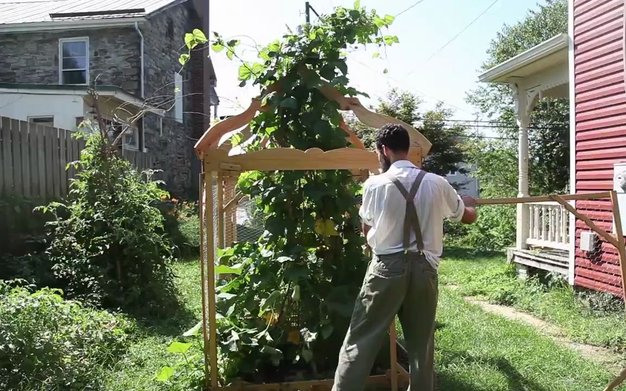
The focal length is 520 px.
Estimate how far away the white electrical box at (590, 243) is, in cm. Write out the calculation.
Edges: (588, 231), (588, 252)
Actual size ≈ 24.5 cm
Apparent size = 252 − 231 = 21 px
Depth = focal length × actual size / apparent size = 520 × 24.5 / 21 = 606.7 cm
